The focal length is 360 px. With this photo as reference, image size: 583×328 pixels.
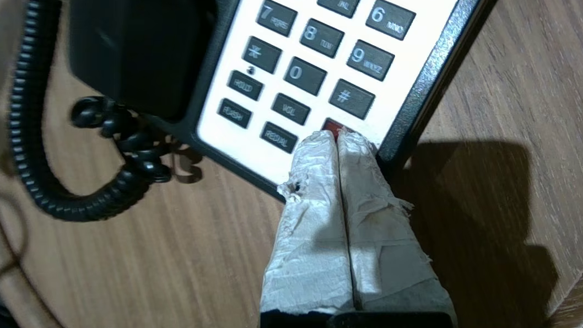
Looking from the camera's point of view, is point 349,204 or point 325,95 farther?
point 325,95

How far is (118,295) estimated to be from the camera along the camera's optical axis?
220 mm

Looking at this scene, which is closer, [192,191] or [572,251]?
[572,251]

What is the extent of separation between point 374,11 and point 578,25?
0.291ft

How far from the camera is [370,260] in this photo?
0.078 metres

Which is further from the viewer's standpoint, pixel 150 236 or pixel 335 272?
pixel 150 236

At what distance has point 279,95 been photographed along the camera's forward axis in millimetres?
141

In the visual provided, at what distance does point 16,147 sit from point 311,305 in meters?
0.236

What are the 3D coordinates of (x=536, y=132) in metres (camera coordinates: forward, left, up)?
(0.143, -0.103, 0.013)

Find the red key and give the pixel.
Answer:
(334, 125)

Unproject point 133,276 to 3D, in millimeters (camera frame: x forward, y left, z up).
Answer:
(216, 95, -68)

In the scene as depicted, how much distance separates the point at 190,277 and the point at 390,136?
0.460 feet

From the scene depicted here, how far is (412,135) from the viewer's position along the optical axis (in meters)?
0.128

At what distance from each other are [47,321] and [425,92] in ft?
0.862

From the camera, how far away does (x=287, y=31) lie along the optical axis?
0.446 feet

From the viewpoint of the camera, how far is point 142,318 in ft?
0.707

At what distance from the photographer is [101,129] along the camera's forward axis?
0.161 meters

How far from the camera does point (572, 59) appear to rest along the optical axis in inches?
5.45
